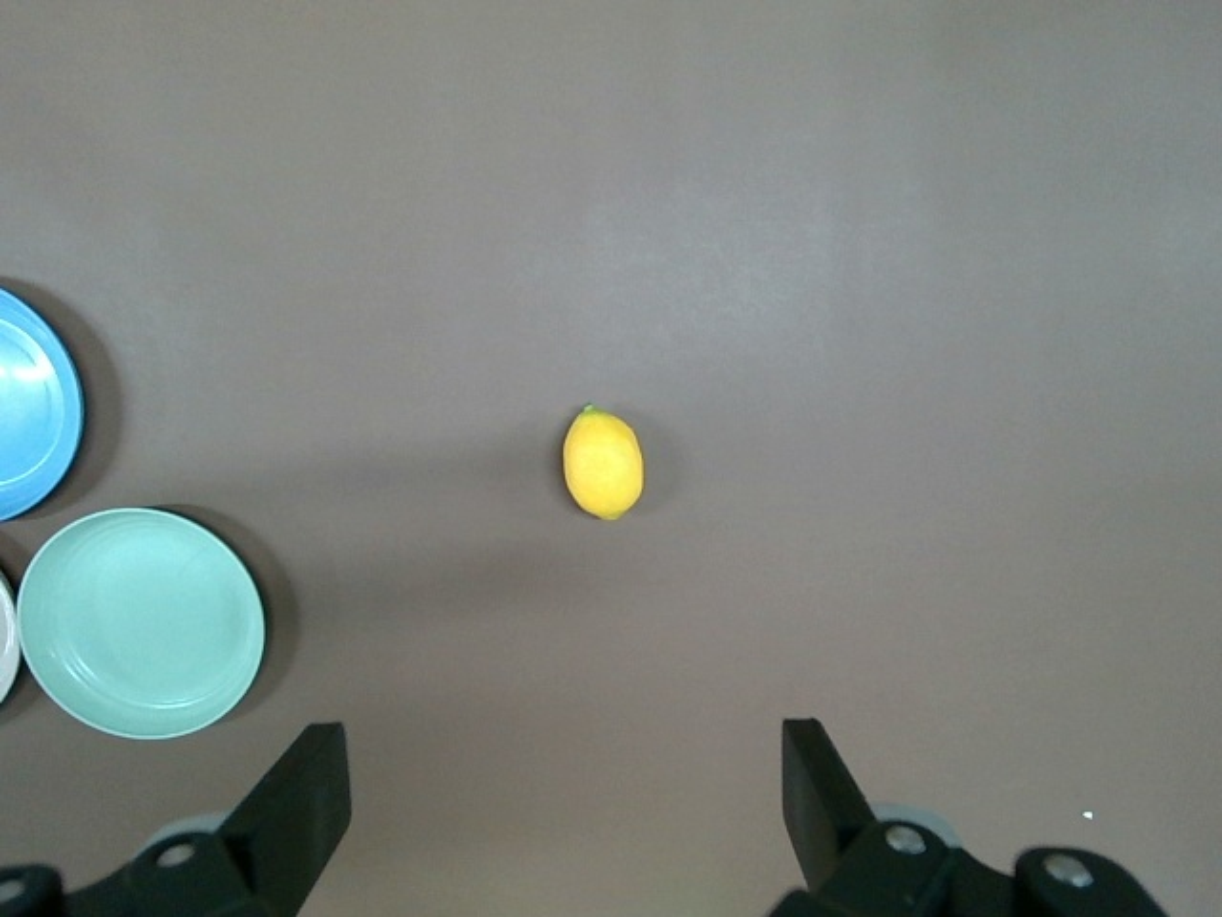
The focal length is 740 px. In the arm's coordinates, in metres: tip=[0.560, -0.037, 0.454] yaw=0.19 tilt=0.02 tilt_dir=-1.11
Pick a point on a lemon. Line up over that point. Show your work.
Lemon: pixel (604, 463)
Where the gripper would land: (594, 472)
Gap right in the image: about 0.008 m
Gap up in the image: about 0.007 m
Image right, in the arm's axes = (cos(yaw), sin(yaw)) = (cos(0.19), sin(0.19)) = (0.982, 0.189)
Image up, in the arm's axes = (-sin(yaw), cos(yaw)) = (-0.189, 0.982)
Move = gap right * image right + gap up * image up = 0.008 * (0.982, 0.189) + 0.007 * (-0.189, 0.982) = (0.007, 0.008) m
Target = tip + move = (0.560, -0.037) + (0.007, 0.008) = (0.567, -0.029) m
Length of the move = sqrt(0.007^2 + 0.008^2) = 0.011 m
Already lined up (within 0.02 m)? 0.011 < 0.02, so yes
